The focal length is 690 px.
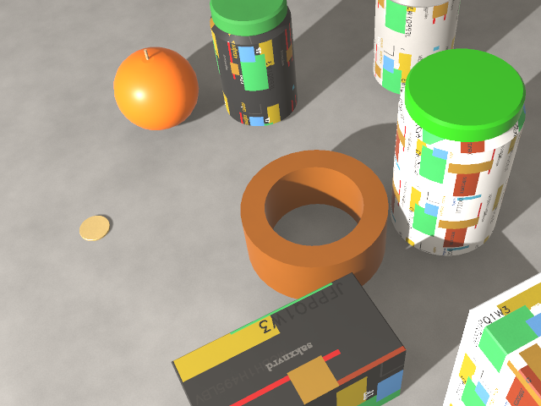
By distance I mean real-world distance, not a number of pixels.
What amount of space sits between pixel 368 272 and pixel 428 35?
8.63 inches

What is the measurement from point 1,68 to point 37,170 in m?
0.163

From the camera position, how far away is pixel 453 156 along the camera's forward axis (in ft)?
1.475

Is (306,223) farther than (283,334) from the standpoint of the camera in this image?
Yes

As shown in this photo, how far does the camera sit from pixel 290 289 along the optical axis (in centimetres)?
52.7

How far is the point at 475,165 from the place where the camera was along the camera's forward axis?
45.5 cm

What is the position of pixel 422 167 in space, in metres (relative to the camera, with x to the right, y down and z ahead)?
(0.104, -0.024, 0.473)

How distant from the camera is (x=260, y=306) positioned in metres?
0.534

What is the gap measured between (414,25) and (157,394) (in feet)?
1.198

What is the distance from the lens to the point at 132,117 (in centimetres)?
62.8

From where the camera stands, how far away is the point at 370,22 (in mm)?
733

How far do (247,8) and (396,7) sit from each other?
12.7cm

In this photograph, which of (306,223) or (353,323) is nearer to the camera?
(353,323)

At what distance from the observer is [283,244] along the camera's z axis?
1.669ft

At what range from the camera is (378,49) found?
0.639 metres

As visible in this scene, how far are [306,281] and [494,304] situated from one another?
197mm

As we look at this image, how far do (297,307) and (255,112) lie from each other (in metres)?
0.238

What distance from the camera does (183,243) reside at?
0.577 m

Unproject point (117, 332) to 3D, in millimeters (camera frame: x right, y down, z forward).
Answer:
(-117, 99, 531)

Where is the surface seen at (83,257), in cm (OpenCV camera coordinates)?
(-15.5, 4.5, 57.7)
